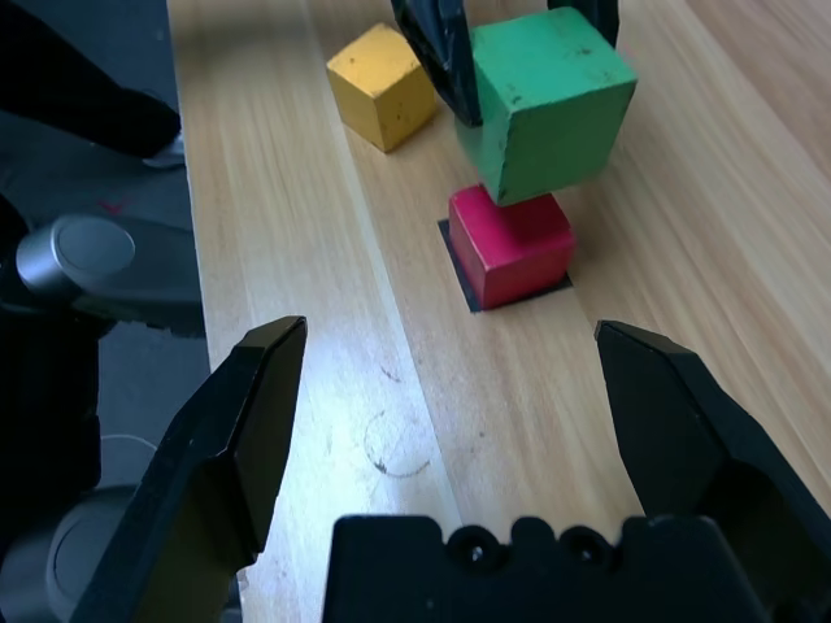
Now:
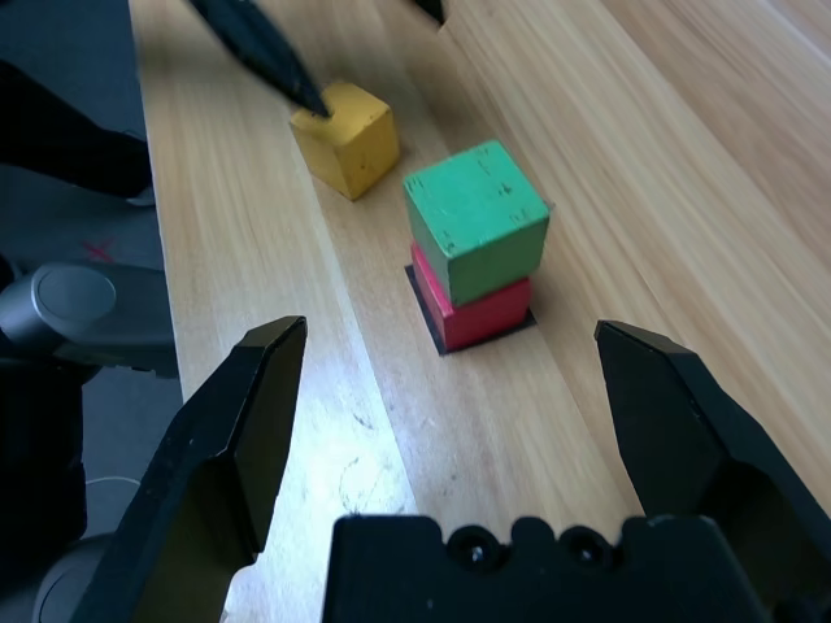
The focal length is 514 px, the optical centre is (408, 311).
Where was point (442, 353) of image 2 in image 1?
[473, 311]
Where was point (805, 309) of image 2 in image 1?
out of view
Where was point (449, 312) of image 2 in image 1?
[490, 266]
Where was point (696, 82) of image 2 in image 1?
[750, 47]
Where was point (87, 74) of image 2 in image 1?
[107, 32]
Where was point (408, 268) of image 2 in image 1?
[442, 222]
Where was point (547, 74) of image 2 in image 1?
hidden
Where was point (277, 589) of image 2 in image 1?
[298, 537]
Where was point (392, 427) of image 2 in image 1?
[420, 382]
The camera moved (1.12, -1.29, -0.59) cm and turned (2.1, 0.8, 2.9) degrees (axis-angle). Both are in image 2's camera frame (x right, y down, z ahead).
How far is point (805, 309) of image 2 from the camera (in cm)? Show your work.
Same point in image 1: out of view, so can't triangulate
Depth by eye ~ 23.0 cm
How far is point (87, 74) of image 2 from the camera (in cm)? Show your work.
Same point in image 1: (107, 32)
Lens distortion: small
Without the rotation = (107, 32) rotated by (-2.1, -0.8, -2.9) degrees = (90, 69)
Parallax in y = 69 - 74 = -5 px, too small to triangulate
Depth by eye ~ 143.1 cm
